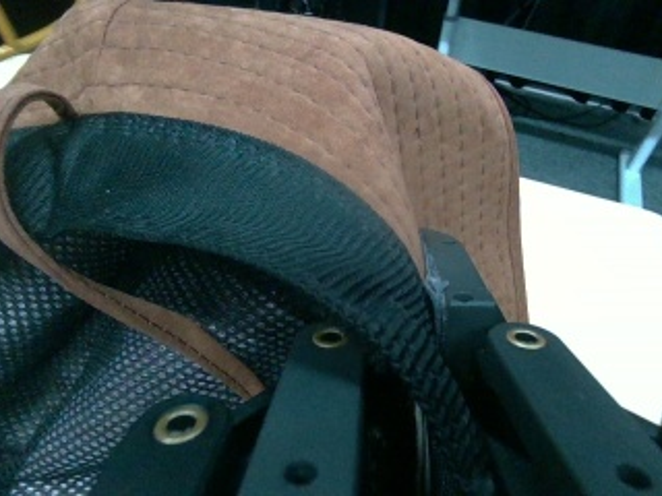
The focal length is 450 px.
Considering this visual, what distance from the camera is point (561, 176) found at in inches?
60.44

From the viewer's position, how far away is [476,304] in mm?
79

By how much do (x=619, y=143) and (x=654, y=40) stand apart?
1.243 feet

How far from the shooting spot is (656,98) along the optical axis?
55.56 inches

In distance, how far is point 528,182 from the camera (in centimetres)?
46.8

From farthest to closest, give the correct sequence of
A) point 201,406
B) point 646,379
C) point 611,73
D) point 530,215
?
1. point 611,73
2. point 530,215
3. point 646,379
4. point 201,406

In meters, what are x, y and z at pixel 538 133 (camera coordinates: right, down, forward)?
(0.829, -0.457, 1.735)

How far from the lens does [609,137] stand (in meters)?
1.73

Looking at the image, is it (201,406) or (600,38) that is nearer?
(201,406)

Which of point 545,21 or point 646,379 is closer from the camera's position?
point 646,379

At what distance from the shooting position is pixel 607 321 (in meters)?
0.34

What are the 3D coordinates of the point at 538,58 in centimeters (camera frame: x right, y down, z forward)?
(71.5, -65.0, 149.4)

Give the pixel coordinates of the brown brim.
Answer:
(261, 94)

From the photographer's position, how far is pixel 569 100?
72.90 inches

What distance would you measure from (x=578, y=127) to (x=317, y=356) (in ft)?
6.68

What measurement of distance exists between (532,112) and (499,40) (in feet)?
1.42

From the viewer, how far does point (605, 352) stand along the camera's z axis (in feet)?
1.04

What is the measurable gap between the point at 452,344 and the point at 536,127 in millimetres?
1944
